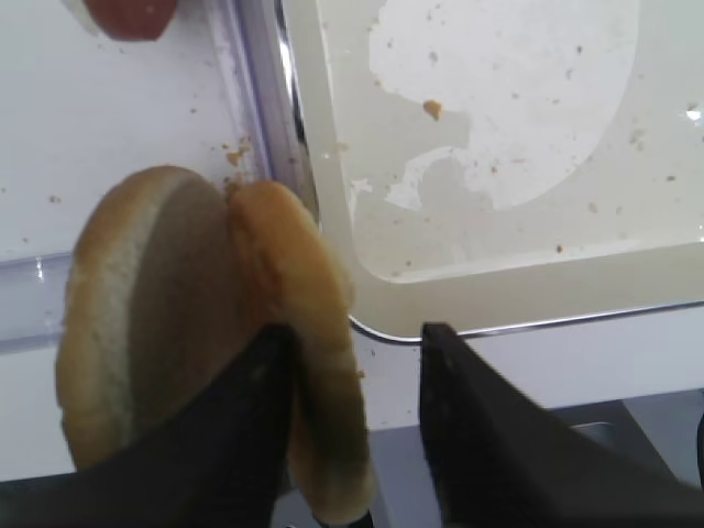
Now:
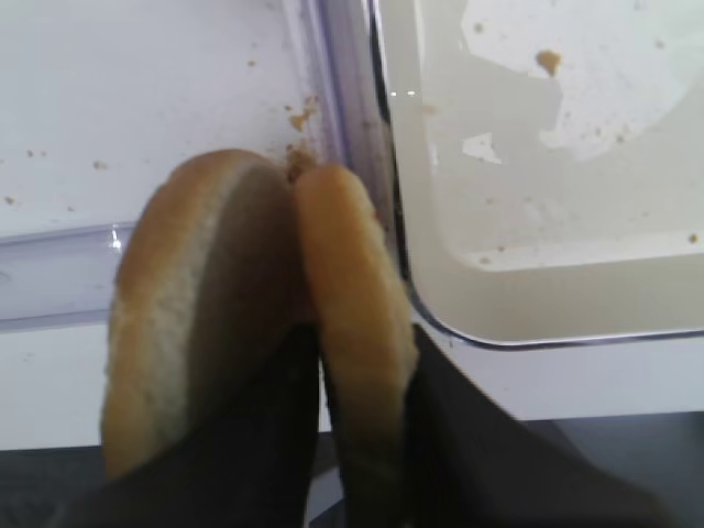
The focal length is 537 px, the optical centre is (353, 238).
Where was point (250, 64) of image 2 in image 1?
[191, 111]
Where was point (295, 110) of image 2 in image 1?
[231, 148]
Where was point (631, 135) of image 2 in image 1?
[502, 166]
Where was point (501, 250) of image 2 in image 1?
[408, 264]
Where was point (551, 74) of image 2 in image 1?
[435, 118]
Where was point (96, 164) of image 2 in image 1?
[51, 198]
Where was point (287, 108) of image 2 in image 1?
[224, 146]
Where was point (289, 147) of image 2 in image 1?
[227, 180]
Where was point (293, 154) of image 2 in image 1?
[230, 185]
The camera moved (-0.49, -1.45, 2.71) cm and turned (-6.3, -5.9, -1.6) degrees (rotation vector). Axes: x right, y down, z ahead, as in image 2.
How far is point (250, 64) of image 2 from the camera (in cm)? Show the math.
Match in image 1: (191, 111)
Lens distortion: small
With the camera's turn undone = (191, 111) rotated by (6.3, 5.9, 1.6) degrees = (250, 47)
Shift in y = 47 - 64 = -17 px
Pixels from centre = 47 - 238 = -191 px
Depth = (focal length × move down - pixels from centre × move ahead) / shift = (537 × (-1.45) - (-191) × 2.71) / (-17) = (-778.65 - (-517.61)) / (-17) = -261.04 / (-17) = 15.4 cm
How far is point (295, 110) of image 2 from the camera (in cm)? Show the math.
Match in image 1: (231, 148)
Lens distortion: small
With the camera's turn undone = (231, 148) rotated by (6.3, 5.9, 1.6) degrees = (289, 85)
Shift in y = 85 - 110 = -25 px
Pixels from centre = 85 - 238 = -153 px
Depth = (focal length × move down - pixels from centre × move ahead) / shift = (537 × (-1.45) - (-153) × 2.71) / (-25) = (-778.65 - (-414.63)) / (-25) = -364.02 / (-25) = 14.6 cm
